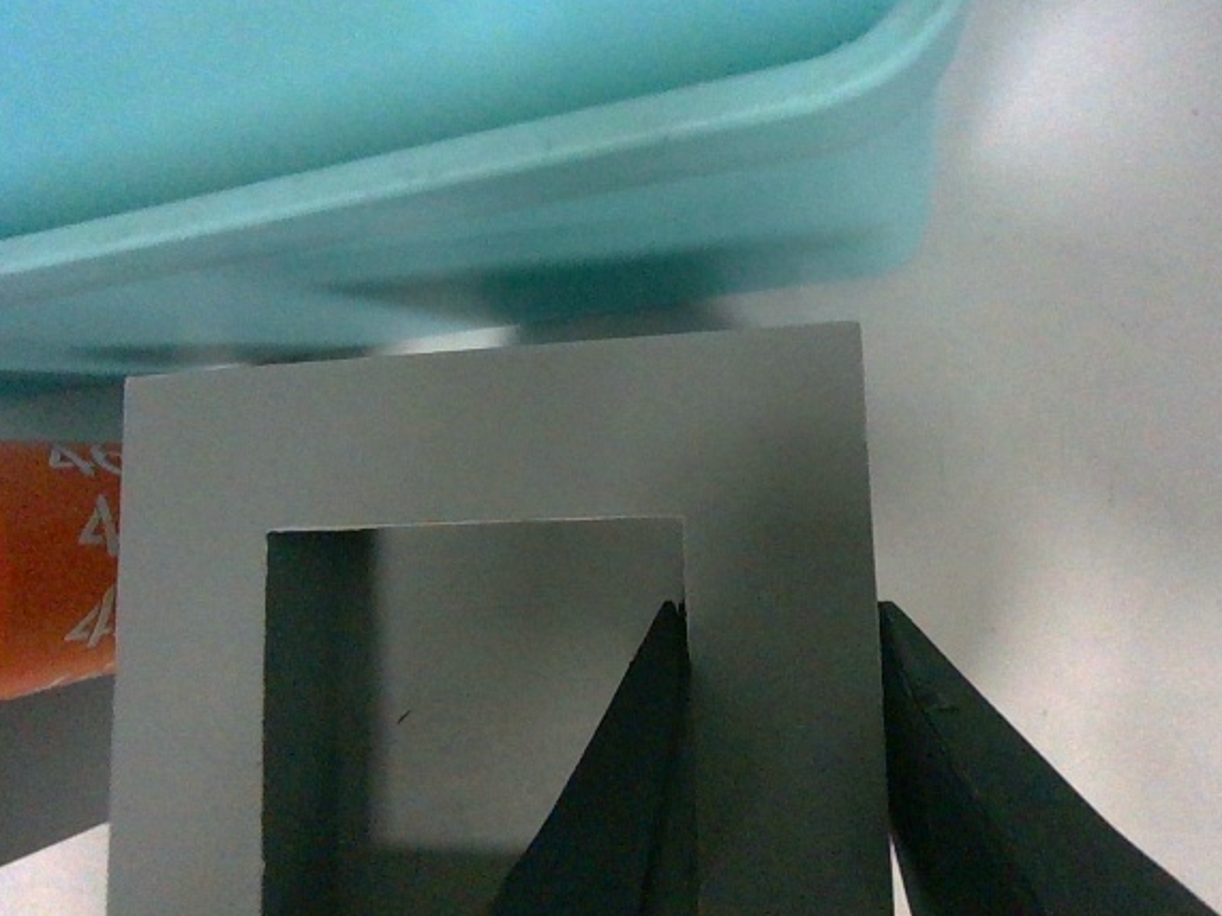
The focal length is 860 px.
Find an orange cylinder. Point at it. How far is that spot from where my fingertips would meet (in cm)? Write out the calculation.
Where the fingertips would meet: at (740, 623), depth ≈ 10.0 cm
Orange cylinder: at (52, 491), depth ≈ 14.7 cm
Forward = object depth - fingertip depth = 14.7 - 10.0 = 4.7 cm
Right of the fingertips ≈ -11.6 cm
Down from the fingertips ≈ -1.2 cm
Total distance = √(forward² + right² + down²) = √(4.7² + (-11.6)² + (-1.2)²) = 12.6 cm
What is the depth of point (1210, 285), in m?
0.154
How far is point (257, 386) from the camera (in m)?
0.098
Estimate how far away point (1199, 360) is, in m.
0.154
